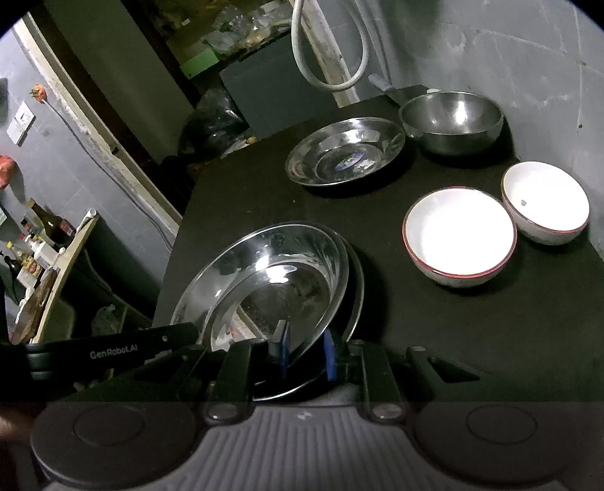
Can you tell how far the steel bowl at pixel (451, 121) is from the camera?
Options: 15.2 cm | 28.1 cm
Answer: 28.1 cm
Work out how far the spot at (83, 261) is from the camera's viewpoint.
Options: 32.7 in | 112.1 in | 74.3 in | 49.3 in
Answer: 32.7 in
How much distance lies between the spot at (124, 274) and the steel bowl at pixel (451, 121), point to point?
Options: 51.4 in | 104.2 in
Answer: 51.4 in
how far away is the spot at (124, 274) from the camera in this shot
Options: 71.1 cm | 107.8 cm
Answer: 107.8 cm
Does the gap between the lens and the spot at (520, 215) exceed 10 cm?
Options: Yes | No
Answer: Yes
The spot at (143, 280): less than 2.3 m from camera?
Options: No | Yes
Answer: Yes
